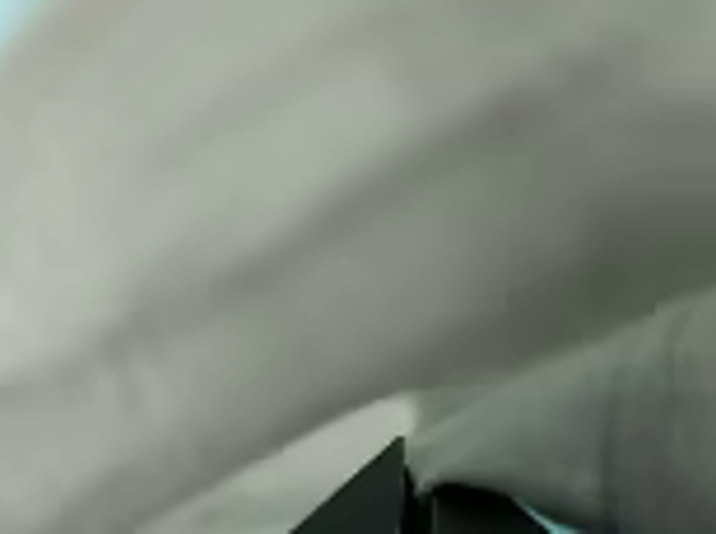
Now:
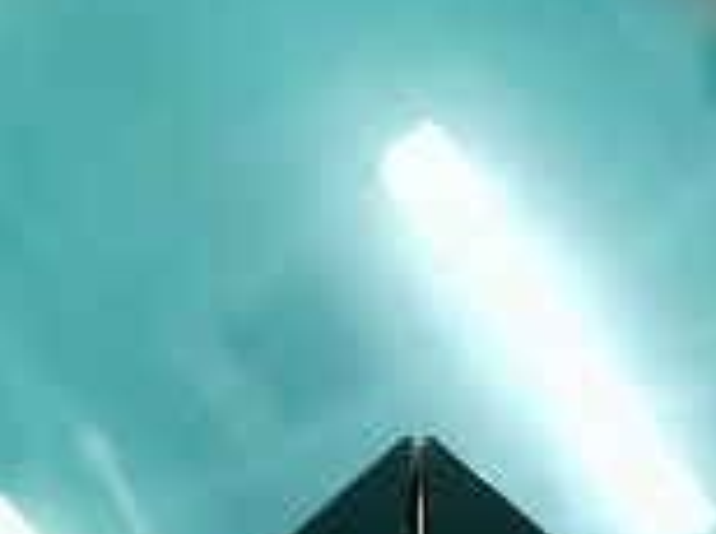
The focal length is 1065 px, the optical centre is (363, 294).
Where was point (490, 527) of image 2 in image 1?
on the gripper
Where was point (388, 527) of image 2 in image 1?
on the gripper
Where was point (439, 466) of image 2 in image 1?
on the gripper
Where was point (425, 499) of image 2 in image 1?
on the gripper
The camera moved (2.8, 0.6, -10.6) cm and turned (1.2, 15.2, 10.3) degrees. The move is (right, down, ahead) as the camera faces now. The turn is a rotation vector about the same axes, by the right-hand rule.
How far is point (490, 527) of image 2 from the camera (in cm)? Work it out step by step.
Same point in image 1: it moves with the camera, so can't triangulate
Depth: about 12.8 cm
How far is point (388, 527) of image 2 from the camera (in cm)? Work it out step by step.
Same point in image 1: it moves with the camera, so can't triangulate
Depth: about 13.1 cm
